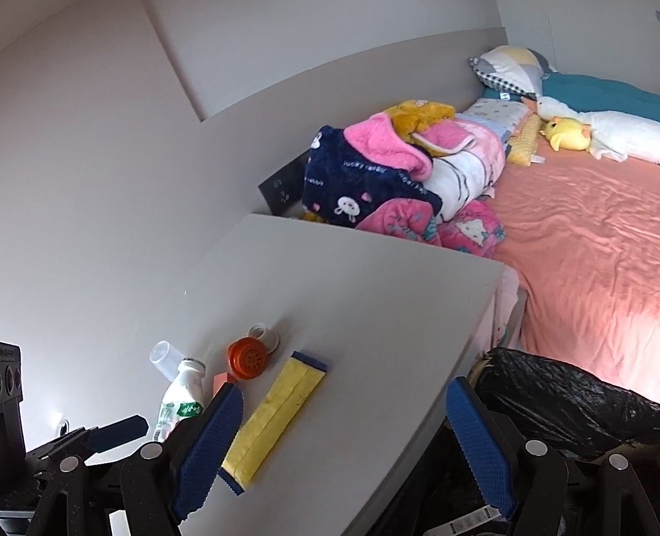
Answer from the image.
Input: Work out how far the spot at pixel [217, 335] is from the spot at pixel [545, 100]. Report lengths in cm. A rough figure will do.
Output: 159
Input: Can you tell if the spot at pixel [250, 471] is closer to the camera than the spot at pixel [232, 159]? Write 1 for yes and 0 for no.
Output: 1
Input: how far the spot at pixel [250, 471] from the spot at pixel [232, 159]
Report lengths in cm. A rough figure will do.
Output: 54
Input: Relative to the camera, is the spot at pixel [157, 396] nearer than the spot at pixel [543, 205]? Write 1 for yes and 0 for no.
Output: 1
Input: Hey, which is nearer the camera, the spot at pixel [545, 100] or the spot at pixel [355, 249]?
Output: spot at pixel [355, 249]
